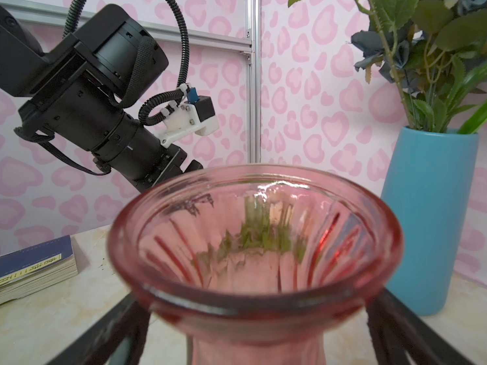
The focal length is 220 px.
1. How far away from the fingertips is the stem at x=373, y=7?
(A) 10 centimetres
(B) 16 centimetres
(C) 28 centimetres
(D) 6 centimetres
(C) 28 centimetres
